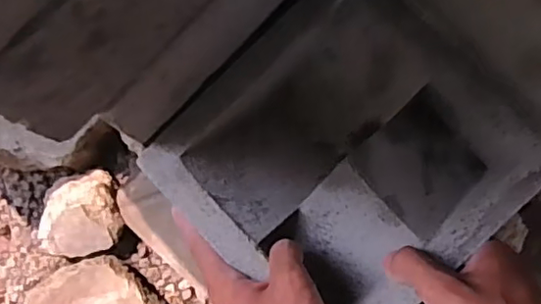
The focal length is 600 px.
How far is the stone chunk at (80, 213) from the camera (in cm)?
53.0
